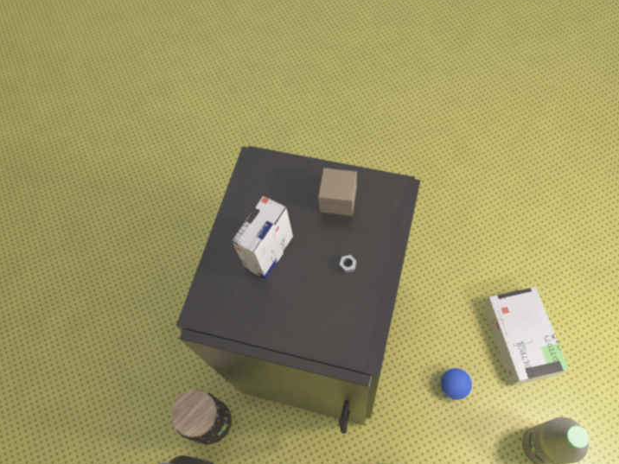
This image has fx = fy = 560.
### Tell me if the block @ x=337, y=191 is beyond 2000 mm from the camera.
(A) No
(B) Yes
A

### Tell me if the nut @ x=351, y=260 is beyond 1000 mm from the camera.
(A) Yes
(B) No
B

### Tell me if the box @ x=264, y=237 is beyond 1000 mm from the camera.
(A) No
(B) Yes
A

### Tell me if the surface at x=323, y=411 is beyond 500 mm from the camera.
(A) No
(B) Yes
B

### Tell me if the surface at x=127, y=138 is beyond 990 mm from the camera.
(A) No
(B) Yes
B

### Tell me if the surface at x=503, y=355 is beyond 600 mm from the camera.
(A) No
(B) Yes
B

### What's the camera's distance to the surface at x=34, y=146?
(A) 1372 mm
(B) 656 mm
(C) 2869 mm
A

